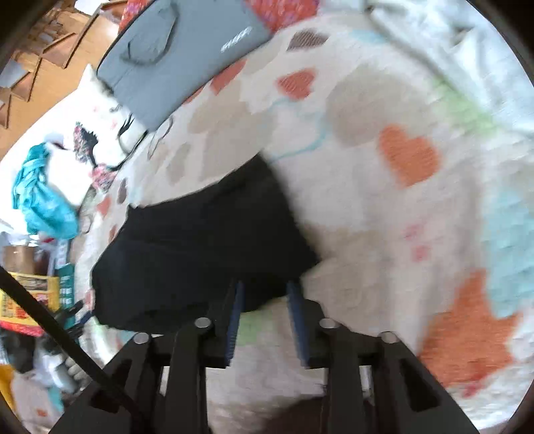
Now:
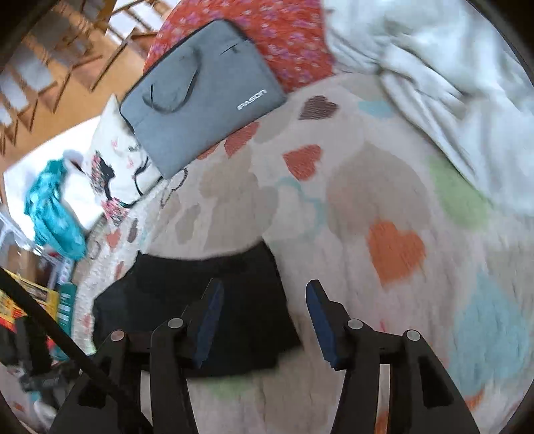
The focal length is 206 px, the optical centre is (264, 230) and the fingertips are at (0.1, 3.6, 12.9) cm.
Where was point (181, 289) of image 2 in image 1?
[178, 228]
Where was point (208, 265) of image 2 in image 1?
[204, 196]
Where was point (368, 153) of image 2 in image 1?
[364, 71]
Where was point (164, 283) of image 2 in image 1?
[158, 227]
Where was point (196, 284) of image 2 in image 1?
[193, 220]
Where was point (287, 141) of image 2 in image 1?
[278, 69]
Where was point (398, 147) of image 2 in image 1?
[394, 65]
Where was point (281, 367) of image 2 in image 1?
[306, 284]
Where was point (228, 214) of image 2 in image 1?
[222, 143]
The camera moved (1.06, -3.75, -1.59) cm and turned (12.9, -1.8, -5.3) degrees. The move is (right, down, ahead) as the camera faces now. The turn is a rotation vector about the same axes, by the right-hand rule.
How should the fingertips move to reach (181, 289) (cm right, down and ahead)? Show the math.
In image 1: (178, 228)
Lens distortion: too large to triangulate
Estimated depth ≈ 24.4 cm
Right of the camera ≈ -10.7 cm
Down from the camera ≈ 7.7 cm
From the fingertips = (right, down, depth) - fingertips = (-10.7, 7.7, 24.4) - (0.1, 3.6, 12.9) = (-10.8, 4.1, 11.5) cm
Is that point where the fingertips would close? no
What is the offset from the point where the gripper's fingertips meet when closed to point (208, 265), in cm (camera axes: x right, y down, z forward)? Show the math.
In image 1: (204, 196)
Lens distortion: too large to triangulate
Estimated depth ≈ 24.2 cm
Right of the camera ≈ -6.8 cm
Down from the camera ≈ 4.3 cm
From the fingertips = (right, down, depth) - fingertips = (-6.8, 4.3, 24.2) - (0.1, 3.6, 12.9) = (-6.9, 0.7, 11.3) cm
Is that point where the fingertips would close? no
